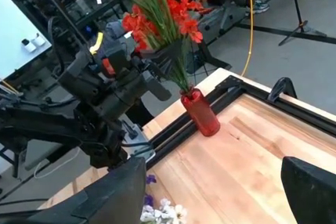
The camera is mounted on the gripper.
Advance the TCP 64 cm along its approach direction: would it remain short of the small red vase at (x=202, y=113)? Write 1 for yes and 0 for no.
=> 0
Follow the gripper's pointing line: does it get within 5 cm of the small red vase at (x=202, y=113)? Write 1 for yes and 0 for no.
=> 0
